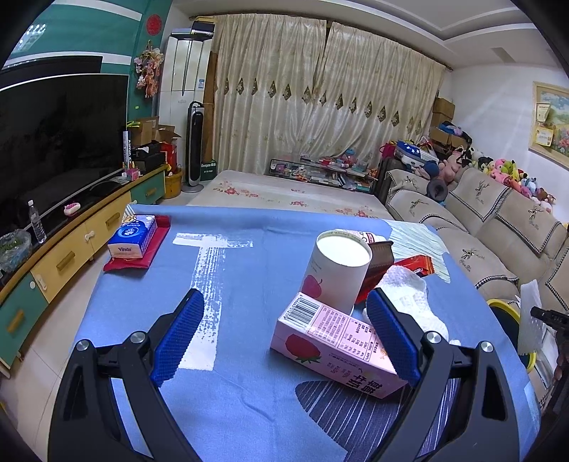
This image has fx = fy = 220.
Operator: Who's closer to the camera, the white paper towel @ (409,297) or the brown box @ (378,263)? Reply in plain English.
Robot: the white paper towel
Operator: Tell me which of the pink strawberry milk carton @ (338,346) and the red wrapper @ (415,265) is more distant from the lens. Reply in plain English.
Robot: That's the red wrapper.
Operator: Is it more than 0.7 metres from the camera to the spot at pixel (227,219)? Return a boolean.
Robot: False
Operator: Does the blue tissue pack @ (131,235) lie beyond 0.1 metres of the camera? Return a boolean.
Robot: True
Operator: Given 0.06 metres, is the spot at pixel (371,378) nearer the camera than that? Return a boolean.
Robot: False
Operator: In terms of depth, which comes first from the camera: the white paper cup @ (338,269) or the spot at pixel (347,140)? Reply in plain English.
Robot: The nearer one is the white paper cup @ (338,269).
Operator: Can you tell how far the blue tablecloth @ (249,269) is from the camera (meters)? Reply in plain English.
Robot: 0.271 metres, roughly.
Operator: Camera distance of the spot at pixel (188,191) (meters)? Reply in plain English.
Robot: It's 2.164 metres away.
